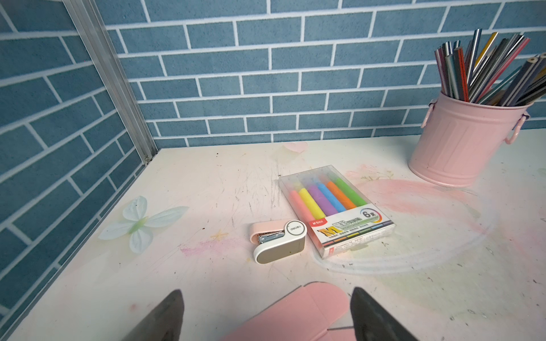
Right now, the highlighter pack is 17.7 cm from the gripper tips.
